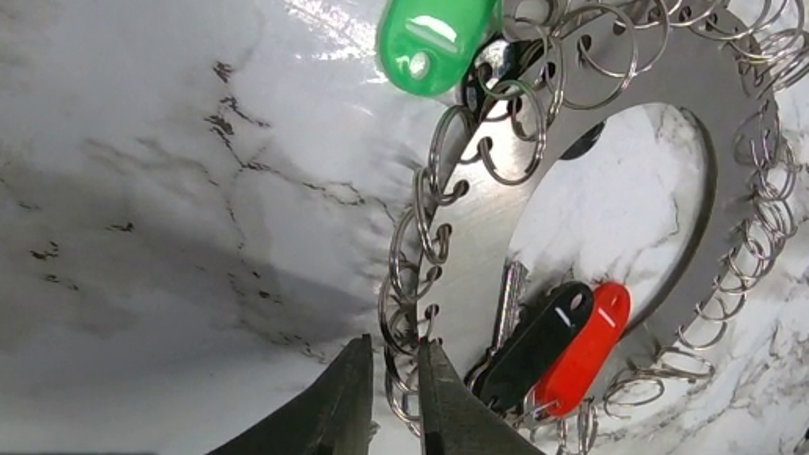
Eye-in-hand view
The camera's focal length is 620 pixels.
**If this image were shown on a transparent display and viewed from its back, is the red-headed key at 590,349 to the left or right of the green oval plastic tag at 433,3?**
left

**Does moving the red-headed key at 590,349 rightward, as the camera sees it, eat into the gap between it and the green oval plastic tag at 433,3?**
no

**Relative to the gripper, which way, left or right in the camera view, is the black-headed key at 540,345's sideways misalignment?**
right

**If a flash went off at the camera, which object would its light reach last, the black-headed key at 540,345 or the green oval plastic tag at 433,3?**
the black-headed key

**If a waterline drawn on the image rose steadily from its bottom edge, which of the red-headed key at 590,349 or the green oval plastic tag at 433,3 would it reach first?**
the red-headed key

